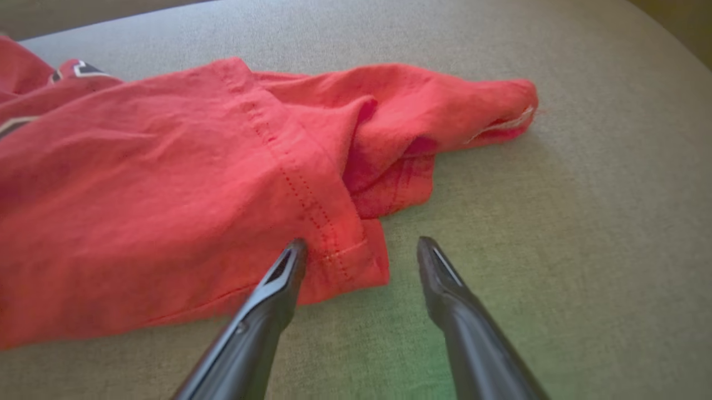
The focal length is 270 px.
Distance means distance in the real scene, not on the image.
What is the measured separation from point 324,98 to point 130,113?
9.6 cm

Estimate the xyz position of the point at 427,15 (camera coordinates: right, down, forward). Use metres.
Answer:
(0.060, -0.153, 0.228)

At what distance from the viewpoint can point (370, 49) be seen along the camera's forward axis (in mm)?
203

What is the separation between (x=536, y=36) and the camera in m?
0.213

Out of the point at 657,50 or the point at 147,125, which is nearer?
the point at 147,125

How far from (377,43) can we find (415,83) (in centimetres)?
8.0

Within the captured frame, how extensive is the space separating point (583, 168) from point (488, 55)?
10.4cm

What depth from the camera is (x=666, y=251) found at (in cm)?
12.8

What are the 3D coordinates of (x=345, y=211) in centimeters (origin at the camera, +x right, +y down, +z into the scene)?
(-0.4, 0.5, 10.9)

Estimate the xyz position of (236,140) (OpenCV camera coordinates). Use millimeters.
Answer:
(-55, -27, 127)

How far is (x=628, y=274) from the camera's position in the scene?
0.405 feet

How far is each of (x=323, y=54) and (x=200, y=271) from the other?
6.61 inches

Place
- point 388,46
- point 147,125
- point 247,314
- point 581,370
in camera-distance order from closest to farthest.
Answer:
point 247,314, point 581,370, point 147,125, point 388,46

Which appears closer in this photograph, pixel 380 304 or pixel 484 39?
pixel 380 304

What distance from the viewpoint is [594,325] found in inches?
4.52

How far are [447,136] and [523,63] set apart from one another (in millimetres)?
115

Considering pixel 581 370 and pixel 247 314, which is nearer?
pixel 247 314

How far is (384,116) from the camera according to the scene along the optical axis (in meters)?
0.139

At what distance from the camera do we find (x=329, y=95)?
15.6 centimetres

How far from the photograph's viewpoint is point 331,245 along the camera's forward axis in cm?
10.9

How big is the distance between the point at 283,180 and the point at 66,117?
0.366ft

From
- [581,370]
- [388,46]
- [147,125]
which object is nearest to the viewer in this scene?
[581,370]

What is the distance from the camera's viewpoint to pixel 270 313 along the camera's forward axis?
72 millimetres
